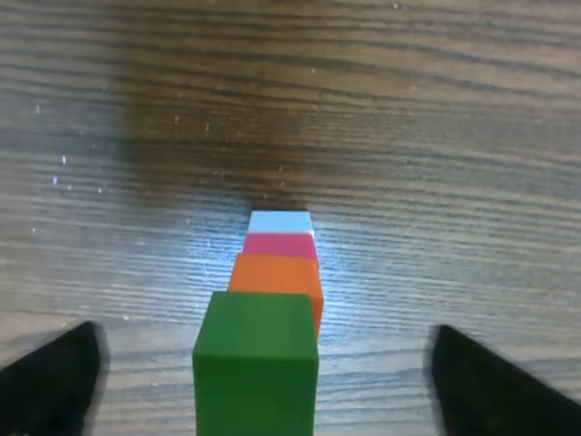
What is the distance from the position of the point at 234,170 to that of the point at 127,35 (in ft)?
0.223

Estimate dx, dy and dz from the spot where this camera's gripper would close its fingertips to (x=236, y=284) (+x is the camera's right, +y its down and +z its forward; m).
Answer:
(-0.008, -0.013, 0.011)

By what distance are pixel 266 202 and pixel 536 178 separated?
0.117m

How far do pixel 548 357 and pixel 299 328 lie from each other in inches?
6.89

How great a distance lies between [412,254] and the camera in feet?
0.609

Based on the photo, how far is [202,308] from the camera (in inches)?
7.48

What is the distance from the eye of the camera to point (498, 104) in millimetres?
168

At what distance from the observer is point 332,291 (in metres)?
0.190

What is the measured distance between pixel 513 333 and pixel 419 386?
0.173 feet

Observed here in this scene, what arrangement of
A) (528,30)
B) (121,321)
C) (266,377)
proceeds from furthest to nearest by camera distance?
1. (121,321)
2. (528,30)
3. (266,377)

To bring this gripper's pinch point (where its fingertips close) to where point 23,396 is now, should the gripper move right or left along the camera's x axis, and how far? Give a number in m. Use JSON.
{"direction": "left", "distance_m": 0.046}

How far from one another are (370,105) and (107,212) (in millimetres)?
124

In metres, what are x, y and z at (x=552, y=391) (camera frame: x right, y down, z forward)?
(0.046, 0.031, 0.073)

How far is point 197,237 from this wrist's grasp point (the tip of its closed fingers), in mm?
91

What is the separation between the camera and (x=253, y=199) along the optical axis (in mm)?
175

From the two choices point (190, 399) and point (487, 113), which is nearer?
point (487, 113)

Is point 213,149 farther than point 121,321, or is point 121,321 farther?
point 121,321

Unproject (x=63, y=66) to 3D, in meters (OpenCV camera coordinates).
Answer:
(-0.093, -0.062, 0.156)

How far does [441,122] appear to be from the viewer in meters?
0.169

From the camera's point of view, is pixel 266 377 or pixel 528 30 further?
pixel 528 30

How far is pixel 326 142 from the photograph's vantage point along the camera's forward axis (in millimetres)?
169

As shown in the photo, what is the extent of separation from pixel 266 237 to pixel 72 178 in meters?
0.095

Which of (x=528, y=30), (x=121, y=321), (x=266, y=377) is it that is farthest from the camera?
(x=121, y=321)

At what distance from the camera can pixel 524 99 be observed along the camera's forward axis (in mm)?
168

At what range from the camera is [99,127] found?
0.537 feet

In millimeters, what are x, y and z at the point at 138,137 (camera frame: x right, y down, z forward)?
(-65, -34, 166)

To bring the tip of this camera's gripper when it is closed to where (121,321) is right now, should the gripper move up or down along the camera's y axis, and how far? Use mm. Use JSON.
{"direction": "down", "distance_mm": 20}
